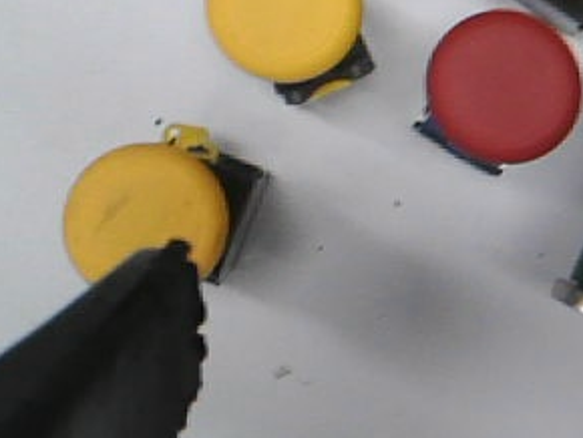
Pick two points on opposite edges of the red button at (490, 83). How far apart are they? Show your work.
True span ≈ 3.8 cm
Edge pixels: (433, 55), (573, 125)
Apparent span = √((573 − 433)² + (125 − 55)²) = 157 px
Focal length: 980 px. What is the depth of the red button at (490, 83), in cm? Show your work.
Distance = focal length × true span ÷ apparent span = 980 × 3.8 ÷ 157 = 23.7 cm
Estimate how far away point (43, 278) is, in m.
0.304
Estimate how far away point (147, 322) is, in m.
0.105
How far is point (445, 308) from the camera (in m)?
0.307
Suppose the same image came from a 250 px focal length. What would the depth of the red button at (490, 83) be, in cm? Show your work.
Distance = focal length × true span ÷ apparent span = 250 × 3.8 ÷ 157 = 6.1 cm
